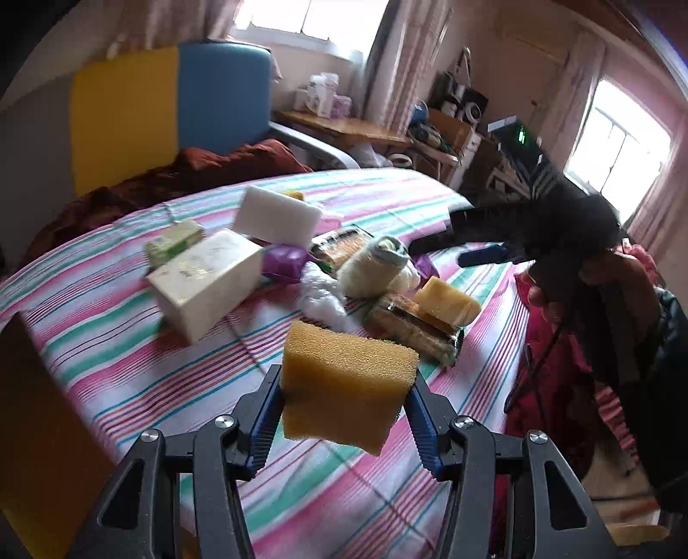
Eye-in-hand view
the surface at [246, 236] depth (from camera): 31.5 cm
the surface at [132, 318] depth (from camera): 19.6 cm
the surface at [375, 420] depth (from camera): 10.5 cm
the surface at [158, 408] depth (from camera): 15.3 cm
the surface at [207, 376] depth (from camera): 18.6 cm
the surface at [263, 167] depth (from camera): 49.0 cm
